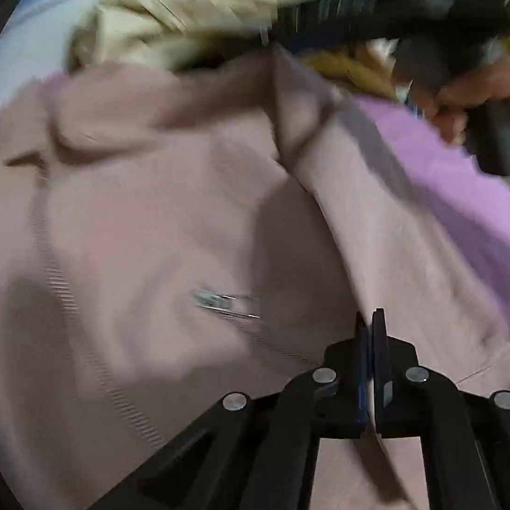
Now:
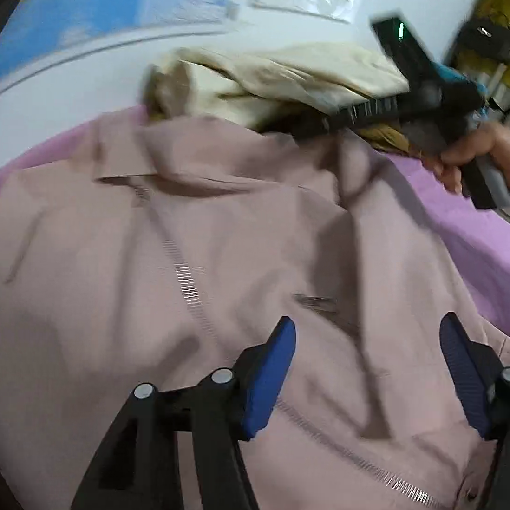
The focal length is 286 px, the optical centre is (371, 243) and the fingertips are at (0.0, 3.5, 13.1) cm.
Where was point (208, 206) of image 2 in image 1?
[100, 173]
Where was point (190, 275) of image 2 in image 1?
[60, 275]
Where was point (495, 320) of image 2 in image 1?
[496, 310]
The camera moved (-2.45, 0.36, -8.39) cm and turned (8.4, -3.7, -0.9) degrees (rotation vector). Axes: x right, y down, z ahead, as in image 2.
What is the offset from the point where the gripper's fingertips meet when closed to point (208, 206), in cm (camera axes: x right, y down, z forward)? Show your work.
Match in image 1: (100, 173)
Lens distortion: too large to triangulate
Depth ≈ 19.3 cm
Right of the camera ≈ -12.6 cm
Down from the camera ≈ -2.8 cm
From the fingertips = (right, down, depth) - fingertips = (-12.6, -2.8, 19.3) - (0.0, 3.5, 13.1) = (-12.6, -6.3, 6.2) cm
If I closed now, would that point be between the fingertips? no
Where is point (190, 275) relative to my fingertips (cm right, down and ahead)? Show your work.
Match in image 1: (60, 275)
Lens distortion: too large to triangulate
Depth ≈ 15.9 cm
Right of the camera ≈ -11.8 cm
Down from the camera ≈ 2.1 cm
From the fingertips = (right, down, depth) - fingertips = (-11.8, 2.1, 15.9) - (0.0, 3.5, 13.1) = (-11.8, -1.4, 2.8) cm
If I closed now, would that point be between the fingertips? no
